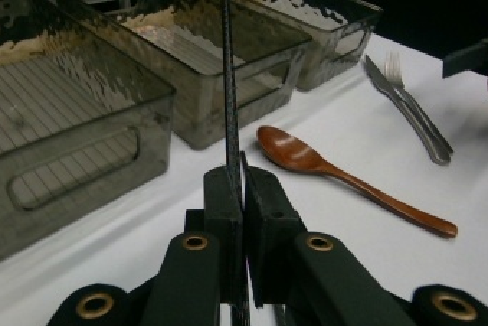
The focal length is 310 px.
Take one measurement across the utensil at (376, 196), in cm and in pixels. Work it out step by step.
Physical size ≈ 17.8 cm
Endpoints: (257, 136), (456, 236)
Size in pixels = √((456 - 257)² + (236 - 136)²) = 223 px
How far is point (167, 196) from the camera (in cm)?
24.9
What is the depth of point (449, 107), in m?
0.398
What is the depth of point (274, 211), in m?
0.078
